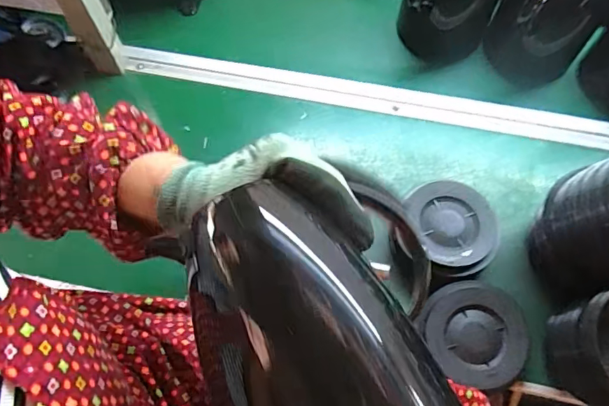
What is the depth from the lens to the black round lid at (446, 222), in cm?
55.3
